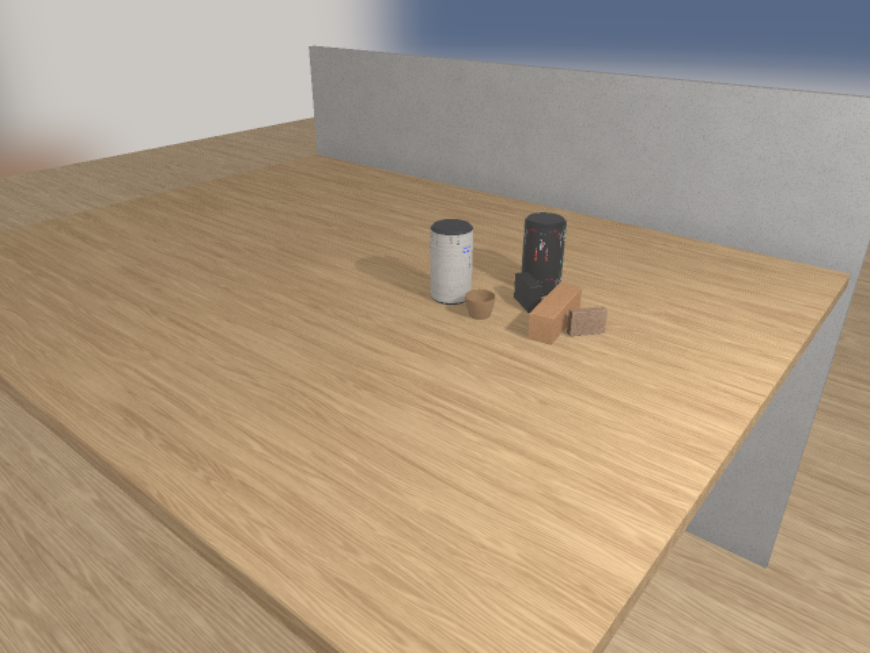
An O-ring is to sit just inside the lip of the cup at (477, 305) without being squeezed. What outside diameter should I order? About 4 cm
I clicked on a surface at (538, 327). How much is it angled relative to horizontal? About 90 degrees
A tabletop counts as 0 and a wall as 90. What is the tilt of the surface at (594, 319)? About 89 degrees
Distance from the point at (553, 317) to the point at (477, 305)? About 12 cm
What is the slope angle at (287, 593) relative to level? About 1 degree
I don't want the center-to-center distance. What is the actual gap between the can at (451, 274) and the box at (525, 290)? About 7 cm
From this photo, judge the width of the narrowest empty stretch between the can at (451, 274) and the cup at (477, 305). About 2 cm
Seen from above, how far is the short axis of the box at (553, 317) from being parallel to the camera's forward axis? About 61 degrees
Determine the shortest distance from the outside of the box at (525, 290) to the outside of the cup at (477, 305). About 5 cm
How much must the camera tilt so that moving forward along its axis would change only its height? About 62 degrees
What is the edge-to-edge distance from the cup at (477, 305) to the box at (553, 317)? About 7 cm
